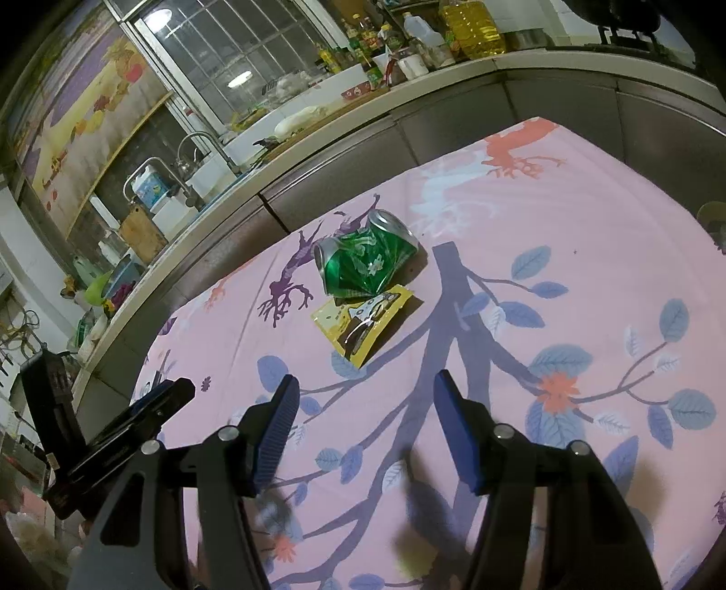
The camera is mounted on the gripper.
is the green can over 17 cm wide
Write 1 for yes and 0 for no. 0
What's the camera's distance to the green can? 25.3 cm
